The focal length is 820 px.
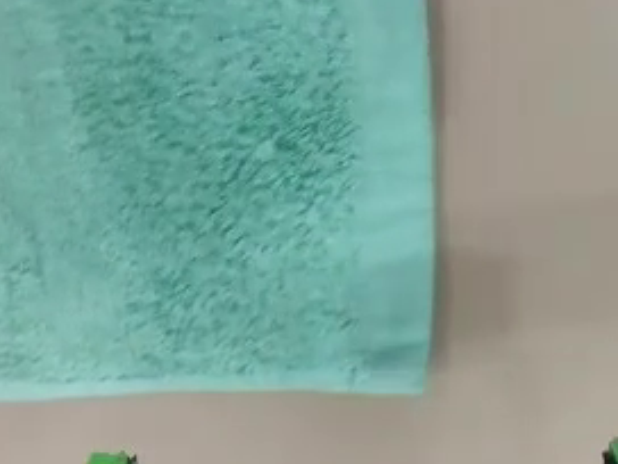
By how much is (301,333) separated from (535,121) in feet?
0.246

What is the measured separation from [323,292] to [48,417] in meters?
0.086

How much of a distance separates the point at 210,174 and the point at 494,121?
6.5 cm

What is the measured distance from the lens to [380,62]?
17.5 cm

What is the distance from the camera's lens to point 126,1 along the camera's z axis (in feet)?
0.572

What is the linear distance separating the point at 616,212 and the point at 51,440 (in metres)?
0.161

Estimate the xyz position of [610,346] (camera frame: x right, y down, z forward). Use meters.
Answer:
(0.075, 0.029, 0.195)

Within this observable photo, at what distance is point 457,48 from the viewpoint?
17.2 cm

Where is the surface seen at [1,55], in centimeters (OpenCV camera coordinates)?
(-7.2, -4.1, 18.1)

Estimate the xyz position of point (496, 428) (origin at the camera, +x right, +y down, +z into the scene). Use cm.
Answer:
(4.8, 5.1, 20.6)

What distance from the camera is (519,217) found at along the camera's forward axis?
0.606ft

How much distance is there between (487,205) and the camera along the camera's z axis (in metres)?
0.184

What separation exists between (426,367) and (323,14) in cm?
8.9

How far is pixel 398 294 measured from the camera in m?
0.194

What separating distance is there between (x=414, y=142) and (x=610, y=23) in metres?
0.051

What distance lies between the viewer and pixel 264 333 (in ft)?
0.658

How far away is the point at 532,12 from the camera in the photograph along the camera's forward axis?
0.168 metres

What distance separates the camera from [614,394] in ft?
0.655
